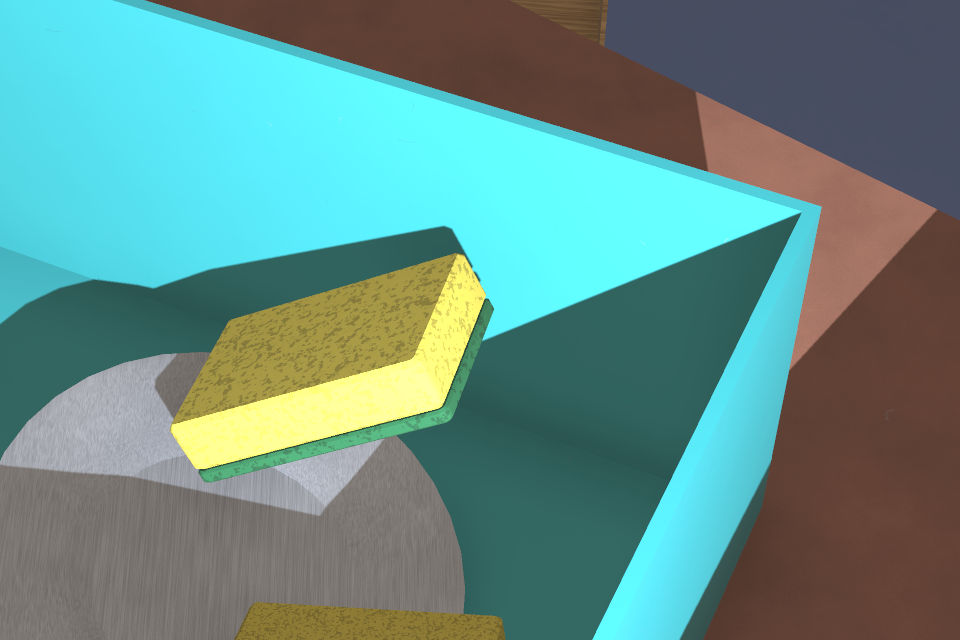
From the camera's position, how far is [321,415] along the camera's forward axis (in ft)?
2.398

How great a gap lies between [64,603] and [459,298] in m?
0.184

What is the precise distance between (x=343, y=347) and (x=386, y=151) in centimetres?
8.5

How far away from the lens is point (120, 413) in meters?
0.792

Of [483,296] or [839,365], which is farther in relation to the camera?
[839,365]

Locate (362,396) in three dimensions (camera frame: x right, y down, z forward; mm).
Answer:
(-42, 27, 721)

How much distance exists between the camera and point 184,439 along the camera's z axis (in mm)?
754

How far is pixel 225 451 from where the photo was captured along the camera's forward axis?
753 millimetres

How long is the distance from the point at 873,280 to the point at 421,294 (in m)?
0.275

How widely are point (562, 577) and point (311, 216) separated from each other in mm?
178

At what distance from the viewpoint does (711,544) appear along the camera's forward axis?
721 millimetres

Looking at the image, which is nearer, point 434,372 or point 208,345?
point 434,372

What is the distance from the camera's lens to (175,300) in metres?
0.899

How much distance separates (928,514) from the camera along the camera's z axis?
835 mm

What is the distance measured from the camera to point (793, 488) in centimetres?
84.3

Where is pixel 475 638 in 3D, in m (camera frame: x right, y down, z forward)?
(-0.002, 0.113, 0.712)

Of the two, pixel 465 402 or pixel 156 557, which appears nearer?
pixel 156 557

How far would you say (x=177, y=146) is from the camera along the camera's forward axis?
827 millimetres

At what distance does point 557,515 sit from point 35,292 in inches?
10.36

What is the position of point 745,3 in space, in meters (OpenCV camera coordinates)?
(0.327, -0.389, 2.471)

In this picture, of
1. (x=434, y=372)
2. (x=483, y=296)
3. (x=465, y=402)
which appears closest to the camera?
(x=434, y=372)

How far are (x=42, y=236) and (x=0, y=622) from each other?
0.781 ft

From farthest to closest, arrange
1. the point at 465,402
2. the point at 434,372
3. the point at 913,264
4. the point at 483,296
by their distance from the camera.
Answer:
the point at 913,264 → the point at 465,402 → the point at 483,296 → the point at 434,372
